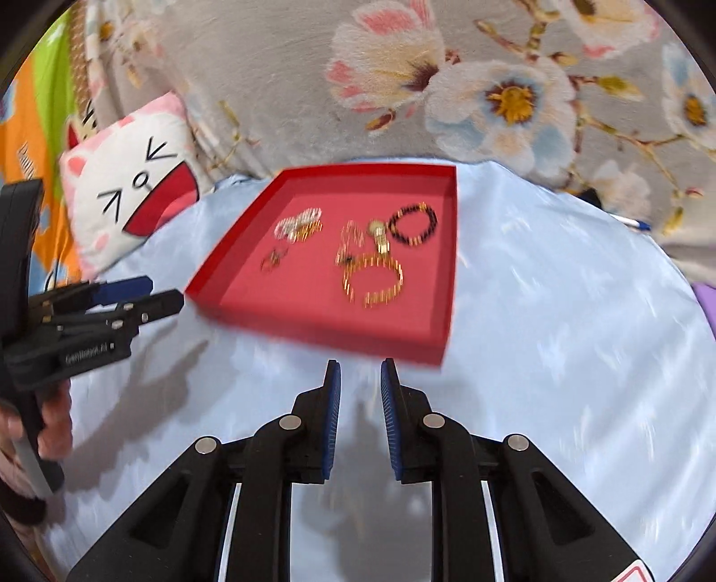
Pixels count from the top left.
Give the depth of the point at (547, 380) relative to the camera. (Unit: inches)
About 7.0in.
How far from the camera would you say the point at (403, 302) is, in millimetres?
Roughly 247mm.
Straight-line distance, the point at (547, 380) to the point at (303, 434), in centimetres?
Best guess: 19.9cm.
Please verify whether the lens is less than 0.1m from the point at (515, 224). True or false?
False.
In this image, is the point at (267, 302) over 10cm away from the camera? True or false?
True.
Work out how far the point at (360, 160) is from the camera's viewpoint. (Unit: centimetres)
About 43.4cm.
